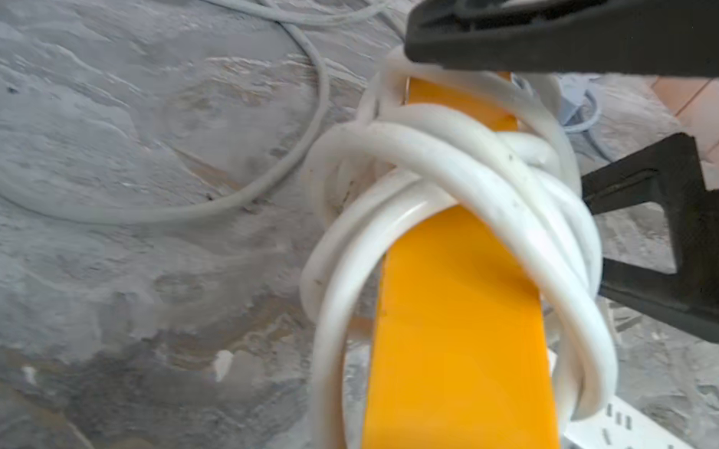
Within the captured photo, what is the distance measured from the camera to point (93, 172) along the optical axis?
0.840 ft

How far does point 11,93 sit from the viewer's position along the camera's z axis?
26.6cm

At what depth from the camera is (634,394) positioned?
0.29 metres

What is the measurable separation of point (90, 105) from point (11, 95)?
0.03 meters

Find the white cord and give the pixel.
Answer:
(454, 185)

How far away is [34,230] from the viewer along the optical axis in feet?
0.76

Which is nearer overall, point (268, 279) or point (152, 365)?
point (152, 365)

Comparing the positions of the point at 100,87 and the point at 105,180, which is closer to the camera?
the point at 105,180

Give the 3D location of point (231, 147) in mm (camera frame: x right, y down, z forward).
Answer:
(-65, -39, 294)

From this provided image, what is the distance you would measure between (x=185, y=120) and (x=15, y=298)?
4.45 inches

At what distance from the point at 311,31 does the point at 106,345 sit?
0.25 m

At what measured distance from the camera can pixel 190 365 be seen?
22.1 cm

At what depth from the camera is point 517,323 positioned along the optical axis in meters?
0.09

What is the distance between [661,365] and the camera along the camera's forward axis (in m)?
0.32

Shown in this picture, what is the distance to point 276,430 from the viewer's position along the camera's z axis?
0.711ft

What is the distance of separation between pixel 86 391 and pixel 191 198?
9.2 centimetres

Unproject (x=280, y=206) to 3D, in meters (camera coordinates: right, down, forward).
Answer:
(-0.038, -0.009, 0.282)

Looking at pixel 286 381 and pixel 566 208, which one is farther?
pixel 286 381
